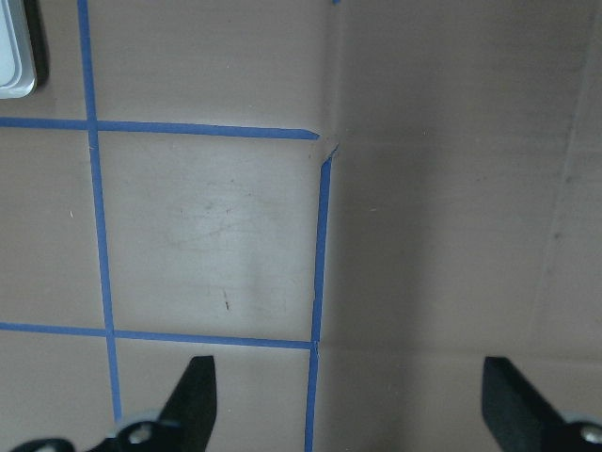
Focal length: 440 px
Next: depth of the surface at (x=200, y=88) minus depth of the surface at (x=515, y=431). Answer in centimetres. 30.8 centimeters.
